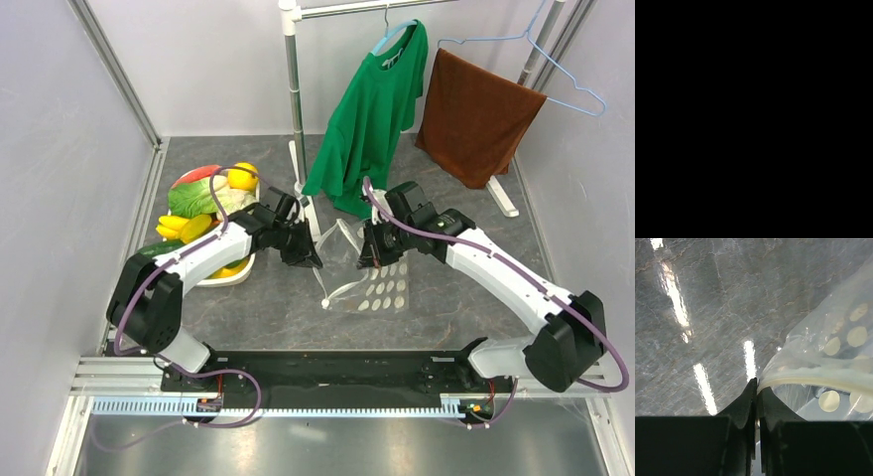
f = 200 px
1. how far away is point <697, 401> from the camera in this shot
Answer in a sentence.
Point <697, 401> sits about 25.9 cm away.
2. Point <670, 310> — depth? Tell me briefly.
18.0 cm.
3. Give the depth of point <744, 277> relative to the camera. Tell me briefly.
Around 21.1 cm.
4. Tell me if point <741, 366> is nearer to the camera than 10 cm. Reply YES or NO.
NO
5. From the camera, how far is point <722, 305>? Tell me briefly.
Roughly 21.2 cm from the viewpoint.
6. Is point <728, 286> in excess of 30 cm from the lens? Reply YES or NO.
NO
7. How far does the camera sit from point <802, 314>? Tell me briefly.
Around 30.9 cm.
